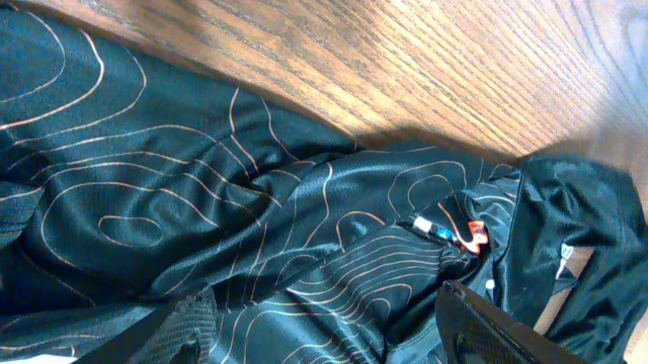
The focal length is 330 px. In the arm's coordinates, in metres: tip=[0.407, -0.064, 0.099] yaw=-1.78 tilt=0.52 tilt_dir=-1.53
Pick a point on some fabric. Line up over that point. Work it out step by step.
Fabric: at (178, 187)
Where the gripper would land: (236, 193)
Gap right in the picture ~ -0.028 m
Gap up in the picture ~ 0.006 m
Picture right, in the arm's axes = (cos(yaw), sin(yaw)) = (cos(-1.78), sin(-1.78)) = (-0.208, -0.978)
Picture up, in the arm's axes = (-sin(yaw), cos(yaw)) = (0.978, -0.208)
Move = gap right * picture right + gap up * picture up = -0.028 * (-0.208, -0.978) + 0.006 * (0.978, -0.208) = (0.012, 0.026) m
New position = tip + move = (0.407, -0.064) + (0.012, 0.026) = (0.419, -0.038) m
Distance to move = sqrt(0.012**2 + 0.026**2) = 0.029 m
Lined up before the move (within 0.02 m)? 0.029 >= 0.02, so no
